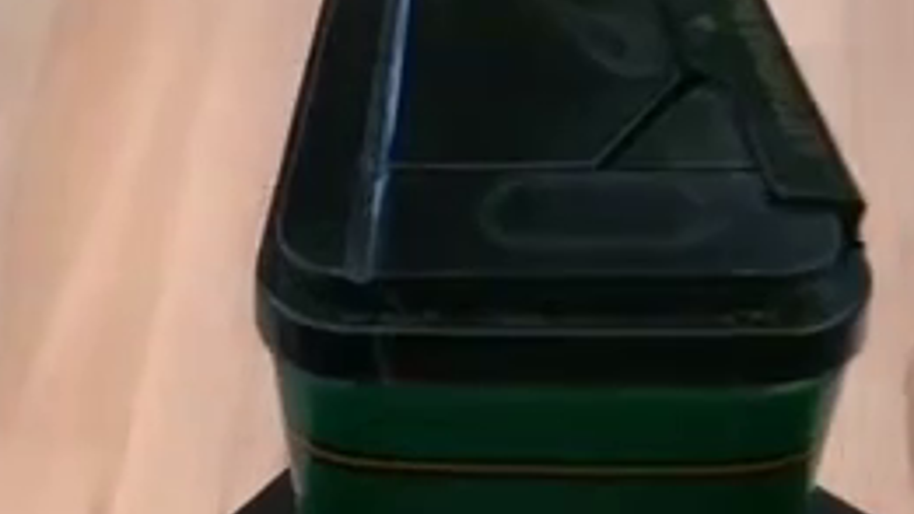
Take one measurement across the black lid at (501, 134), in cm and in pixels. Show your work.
Physical size ≈ 3.1 cm
Edge pixels: (292, 134), (828, 134)
Size in pixels = 828 - 292 = 536 px
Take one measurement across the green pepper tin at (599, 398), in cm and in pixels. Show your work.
Physical size ≈ 2.9 cm
Edge pixels: (281, 398), (835, 398)
Size in pixels = 835 - 281 = 554 px
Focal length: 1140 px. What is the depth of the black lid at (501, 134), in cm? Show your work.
Distance = focal length · physical size / size in pixels = 1140 · 3.1 / 536 = 6.6 cm
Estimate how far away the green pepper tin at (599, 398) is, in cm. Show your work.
Distance = focal length · physical size / size in pixels = 1140 · 2.9 / 554 = 6.0 cm
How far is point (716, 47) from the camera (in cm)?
7.2
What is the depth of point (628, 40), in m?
0.072
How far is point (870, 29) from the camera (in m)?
0.269
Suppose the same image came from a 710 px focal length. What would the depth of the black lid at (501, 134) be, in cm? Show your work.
Distance = focal length · physical size / size in pixels = 710 · 3.1 / 536 = 4.1 cm
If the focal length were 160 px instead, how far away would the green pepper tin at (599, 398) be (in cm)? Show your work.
Distance = focal length · physical size / size in pixels = 160 · 2.9 / 554 = 0.8 cm
